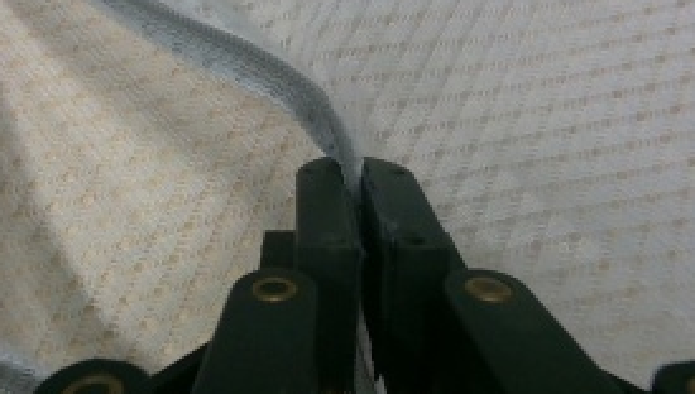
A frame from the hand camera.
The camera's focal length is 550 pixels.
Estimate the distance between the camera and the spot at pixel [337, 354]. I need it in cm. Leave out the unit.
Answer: 8.1
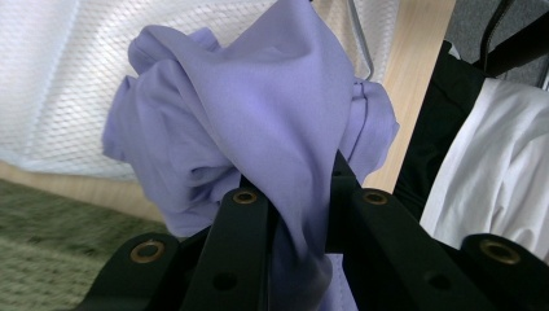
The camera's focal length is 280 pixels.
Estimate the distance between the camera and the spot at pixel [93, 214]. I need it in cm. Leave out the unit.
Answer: 25.9
